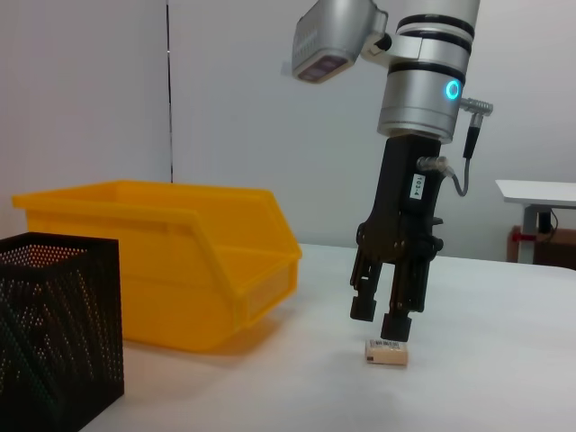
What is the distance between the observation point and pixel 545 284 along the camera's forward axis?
0.652 m

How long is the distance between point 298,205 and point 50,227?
17.81 inches

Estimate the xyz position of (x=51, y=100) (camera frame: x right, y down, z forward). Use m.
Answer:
(-0.265, -0.136, 0.639)

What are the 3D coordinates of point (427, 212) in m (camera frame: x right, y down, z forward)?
(0.104, -0.004, 0.394)

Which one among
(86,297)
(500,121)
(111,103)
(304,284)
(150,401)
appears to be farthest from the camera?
(500,121)

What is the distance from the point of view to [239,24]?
83.3cm

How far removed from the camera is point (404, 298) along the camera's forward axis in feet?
1.308

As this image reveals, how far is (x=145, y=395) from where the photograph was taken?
1.263ft

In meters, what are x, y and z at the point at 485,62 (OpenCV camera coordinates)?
(0.920, -0.707, 2.504)

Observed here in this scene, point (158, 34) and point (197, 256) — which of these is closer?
point (197, 256)

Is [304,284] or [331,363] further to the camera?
[304,284]

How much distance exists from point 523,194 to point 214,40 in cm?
154.1

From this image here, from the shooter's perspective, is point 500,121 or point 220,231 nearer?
point 220,231

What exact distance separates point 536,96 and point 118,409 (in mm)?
2557

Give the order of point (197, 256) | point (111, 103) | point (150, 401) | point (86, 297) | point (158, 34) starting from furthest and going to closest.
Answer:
point (158, 34) → point (111, 103) → point (197, 256) → point (150, 401) → point (86, 297)

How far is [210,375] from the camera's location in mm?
414

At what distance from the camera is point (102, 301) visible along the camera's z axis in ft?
1.155

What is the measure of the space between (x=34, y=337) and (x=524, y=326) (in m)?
0.424

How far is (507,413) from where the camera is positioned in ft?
1.209

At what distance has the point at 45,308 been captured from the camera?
0.312m

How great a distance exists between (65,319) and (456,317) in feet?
1.225

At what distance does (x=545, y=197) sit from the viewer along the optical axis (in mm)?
1939

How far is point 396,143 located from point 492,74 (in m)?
2.360
